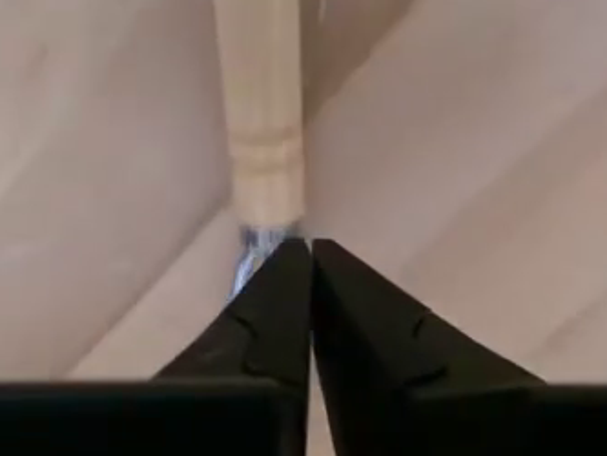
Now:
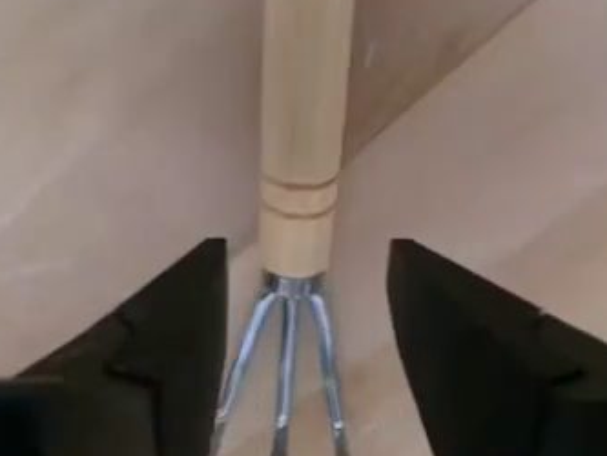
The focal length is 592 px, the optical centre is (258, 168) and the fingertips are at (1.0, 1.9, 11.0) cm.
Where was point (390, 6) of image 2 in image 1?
out of view
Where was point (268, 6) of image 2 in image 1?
out of view
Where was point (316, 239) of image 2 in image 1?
[289, 188]
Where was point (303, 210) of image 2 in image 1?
[272, 164]
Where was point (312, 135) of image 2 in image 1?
[271, 90]
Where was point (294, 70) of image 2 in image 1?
[242, 21]
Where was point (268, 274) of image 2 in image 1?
[246, 229]
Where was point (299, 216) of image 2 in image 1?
[269, 169]
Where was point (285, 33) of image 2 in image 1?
out of view
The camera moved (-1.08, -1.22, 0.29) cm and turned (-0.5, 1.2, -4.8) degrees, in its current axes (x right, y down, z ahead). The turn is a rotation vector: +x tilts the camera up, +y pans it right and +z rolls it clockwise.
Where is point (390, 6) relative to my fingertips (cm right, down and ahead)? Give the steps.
Same point in image 1: out of view, so can't triangulate
Estimated depth: about 13.6 cm
Right of the camera = (x - centre x) * depth / focal length = (390 - 258) * 13.6 / 592 = 3.0 cm
Down from the camera = (y - centre y) * depth / focal length = (6 - 168) * 13.6 / 592 = -3.7 cm
Offset = (right, down, depth) - fingertips = (3.0, -3.7, 13.6) - (1.0, 1.9, 11.0) = (2.0, -5.6, 2.6) cm
Between the fingers? no
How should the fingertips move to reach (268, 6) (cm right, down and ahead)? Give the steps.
Same point in image 1: out of view, so can't triangulate
Estimated depth: about 12.3 cm
Right of the camera = (x - centre x) * depth / focal length = (268 - 258) * 12.3 / 592 = 0.2 cm
Down from the camera = (y - centre y) * depth / focal length = (6 - 168) * 12.3 / 592 = -3.4 cm
Offset = (right, down, depth) - fingertips = (0.2, -3.4, 12.3) - (1.0, 1.9, 11.0) = (-0.8, -5.3, 1.3) cm
Between the fingers? no
